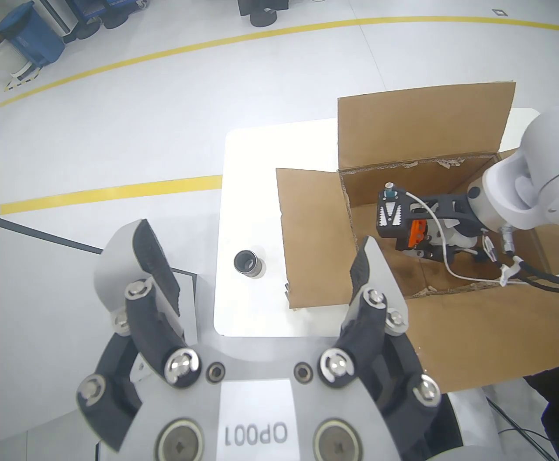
the point at 269,45 depth value - 173.0 centimetres
larger camera distance the point at 442,349 or the point at 216,320 - The point at 216,320
the point at 223,11 depth estimate - 200.9 centimetres
straight-line distance the point at 442,349 to the point at 69,170 - 219.4 centimetres
the point at 69,170 distance from lens - 149.7 centimetres
the point at 432,128 z distance from camera - 33.9 centimetres
sensor-to-point at 87,249 distance - 49.8 centimetres
